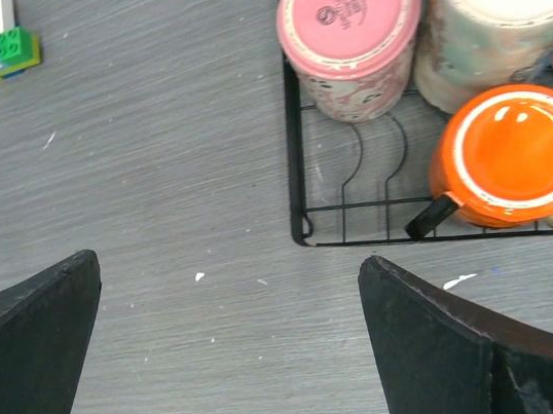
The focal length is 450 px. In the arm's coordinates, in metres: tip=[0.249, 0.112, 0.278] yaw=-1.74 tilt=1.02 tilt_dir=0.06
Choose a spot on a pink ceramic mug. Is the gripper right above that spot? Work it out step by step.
Pink ceramic mug: pixel (349, 1)
Going straight down, the gripper lands at: (336, 260)
Gap right in the image ≈ 0.031 m
Gap up in the image ≈ 0.157 m
Image right, in the arm's axes = (cos(yaw), sin(yaw)) = (cos(-1.74), sin(-1.74)) = (-0.168, -0.986)
Image up, in the arm's axes = (-sin(yaw), cos(yaw)) = (0.986, -0.168)
Move = gap right · image right + gap up · image up = 0.031 · (-0.168, -0.986) + 0.157 · (0.986, -0.168) = (0.150, -0.057) m
Target = tip + move = (0.249, 0.112) + (0.150, -0.057) = (0.399, 0.055) m
Distance to move = √(0.150² + (-0.057)²) = 0.160 m
Lined up (within 0.02 m)? 0.160 ≥ 0.02, so no
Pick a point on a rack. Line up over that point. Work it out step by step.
Rack: pixel (359, 193)
Going straight down, the gripper lands at: (336, 260)
Gap right in the image ≈ 0.021 m
Gap up in the image ≈ 0.059 m
Image right, in the arm's axes = (cos(yaw), sin(yaw)) = (cos(-1.74), sin(-1.74)) = (-0.168, -0.986)
Image up, in the arm's axes = (-sin(yaw), cos(yaw)) = (0.986, -0.168)
Move = gap right · image right + gap up · image up = 0.021 · (-0.168, -0.986) + 0.059 · (0.986, -0.168) = (0.055, -0.031) m
Target = tip + move = (0.249, 0.112) + (0.055, -0.031) = (0.304, 0.081) m
Distance to move = √(0.055² + (-0.031)²) = 0.063 m
Lined up before the move (within 0.02 m)? 0.063 ≥ 0.02, so no
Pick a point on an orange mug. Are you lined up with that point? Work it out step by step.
Orange mug: pixel (516, 154)
Going straight down, the gripper lands at: (336, 260)
Gap right in the image ≈ 0.121 m
Gap up in the image ≈ 0.063 m
Image right, in the arm's axes = (cos(yaw), sin(yaw)) = (cos(-1.74), sin(-1.74)) = (-0.168, -0.986)
Image up, in the arm's axes = (-sin(yaw), cos(yaw)) = (0.986, -0.168)
Move = gap right · image right + gap up · image up = 0.121 · (-0.168, -0.986) + 0.063 · (0.986, -0.168) = (0.042, -0.130) m
Target = tip + move = (0.249, 0.112) + (0.042, -0.130) = (0.291, -0.018) m
Distance to move = √(0.042² + (-0.130)²) = 0.137 m
Lined up (within 0.02 m)? 0.137 ≥ 0.02, so no
